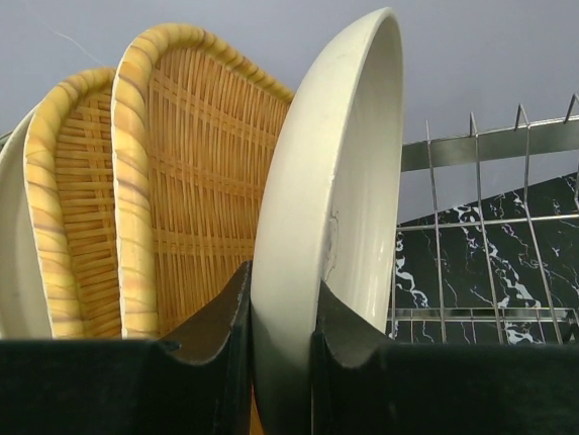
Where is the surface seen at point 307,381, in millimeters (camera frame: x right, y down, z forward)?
(4, 39, 92)

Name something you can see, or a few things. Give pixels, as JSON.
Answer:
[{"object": "cream plate", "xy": [335, 200]}]

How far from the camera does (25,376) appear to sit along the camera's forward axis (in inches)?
1.25

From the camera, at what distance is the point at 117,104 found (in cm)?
14.1

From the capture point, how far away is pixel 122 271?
0.132m

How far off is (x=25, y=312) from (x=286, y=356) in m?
0.118

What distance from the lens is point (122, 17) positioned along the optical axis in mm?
400

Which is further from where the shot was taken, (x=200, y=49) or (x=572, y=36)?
(x=572, y=36)

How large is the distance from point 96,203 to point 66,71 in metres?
0.349

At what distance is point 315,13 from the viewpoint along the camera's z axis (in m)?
0.419

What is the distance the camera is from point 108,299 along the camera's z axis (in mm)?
163

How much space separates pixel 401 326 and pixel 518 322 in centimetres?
15.5

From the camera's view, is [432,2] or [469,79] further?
[469,79]

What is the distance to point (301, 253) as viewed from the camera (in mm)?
92

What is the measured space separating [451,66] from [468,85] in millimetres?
41

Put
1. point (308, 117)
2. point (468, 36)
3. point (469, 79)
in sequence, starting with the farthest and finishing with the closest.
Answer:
point (469, 79)
point (468, 36)
point (308, 117)

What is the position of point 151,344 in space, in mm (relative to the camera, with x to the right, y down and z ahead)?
(-14, 13, 39)

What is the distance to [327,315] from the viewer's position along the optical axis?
93mm
